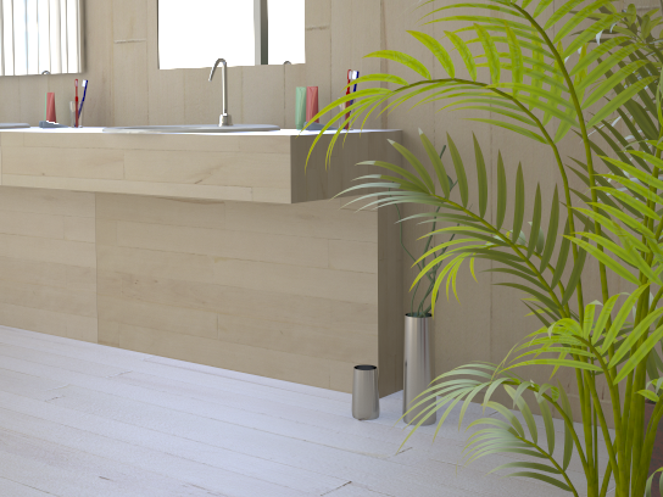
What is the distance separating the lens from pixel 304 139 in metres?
2.79

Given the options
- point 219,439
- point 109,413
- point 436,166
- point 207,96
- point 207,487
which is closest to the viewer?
point 436,166

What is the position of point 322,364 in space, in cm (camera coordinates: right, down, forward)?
(-3, 35, 327)

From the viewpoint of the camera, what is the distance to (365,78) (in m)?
1.42

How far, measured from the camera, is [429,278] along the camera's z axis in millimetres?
2919

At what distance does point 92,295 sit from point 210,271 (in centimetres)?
60

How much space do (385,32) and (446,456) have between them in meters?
1.25

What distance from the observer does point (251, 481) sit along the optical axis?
2485 millimetres

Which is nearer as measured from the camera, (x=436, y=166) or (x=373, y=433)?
(x=436, y=166)

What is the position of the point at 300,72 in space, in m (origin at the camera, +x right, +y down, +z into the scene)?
(-0.10, -0.55, 3.37)

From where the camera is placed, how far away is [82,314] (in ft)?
12.8

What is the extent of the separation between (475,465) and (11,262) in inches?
88.1

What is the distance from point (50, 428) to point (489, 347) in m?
1.22

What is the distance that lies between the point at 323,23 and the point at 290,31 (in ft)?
0.44

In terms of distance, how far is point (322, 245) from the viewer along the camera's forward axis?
10.6ft

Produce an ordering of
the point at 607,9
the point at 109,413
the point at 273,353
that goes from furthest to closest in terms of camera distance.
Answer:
the point at 273,353 > the point at 109,413 > the point at 607,9

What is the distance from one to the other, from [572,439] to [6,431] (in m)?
1.67

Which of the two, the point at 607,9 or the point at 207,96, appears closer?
the point at 607,9

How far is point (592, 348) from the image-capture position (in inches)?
56.9

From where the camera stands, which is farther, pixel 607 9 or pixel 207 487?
pixel 207 487

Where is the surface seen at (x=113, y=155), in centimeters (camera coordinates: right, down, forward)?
(-64, -27, 314)

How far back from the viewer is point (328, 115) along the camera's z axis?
3322mm

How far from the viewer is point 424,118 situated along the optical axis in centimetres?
312
